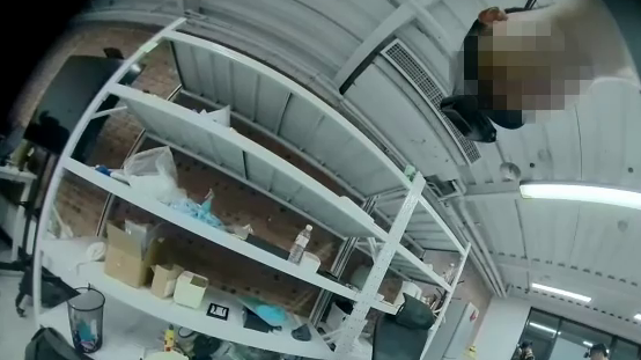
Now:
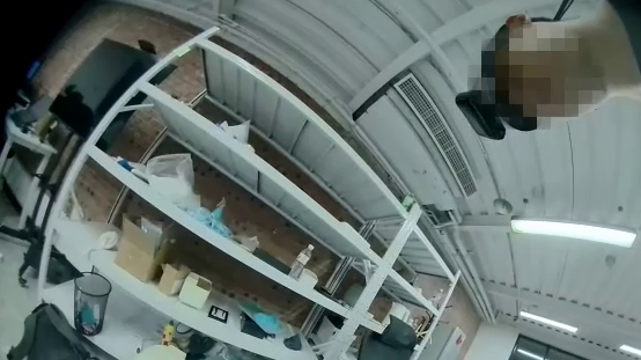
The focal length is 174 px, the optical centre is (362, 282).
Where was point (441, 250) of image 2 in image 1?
[448, 223]
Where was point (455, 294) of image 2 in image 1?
[465, 269]
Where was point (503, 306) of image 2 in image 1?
[514, 279]
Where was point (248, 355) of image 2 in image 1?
[256, 352]
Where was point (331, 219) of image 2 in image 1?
[329, 194]
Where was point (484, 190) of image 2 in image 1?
[488, 156]
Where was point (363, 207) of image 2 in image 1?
[362, 182]
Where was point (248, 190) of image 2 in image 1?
[236, 178]
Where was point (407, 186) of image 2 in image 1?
[406, 158]
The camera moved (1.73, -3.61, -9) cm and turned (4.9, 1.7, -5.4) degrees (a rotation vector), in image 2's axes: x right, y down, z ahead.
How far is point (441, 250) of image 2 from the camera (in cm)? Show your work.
Match in image 1: (448, 223)
Lens distortion: too large to triangulate
Depth by eye ≈ 257.3 cm
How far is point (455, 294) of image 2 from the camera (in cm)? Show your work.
Match in image 1: (465, 269)
Lens distortion: too large to triangulate
Depth by eye ≈ 297.2 cm
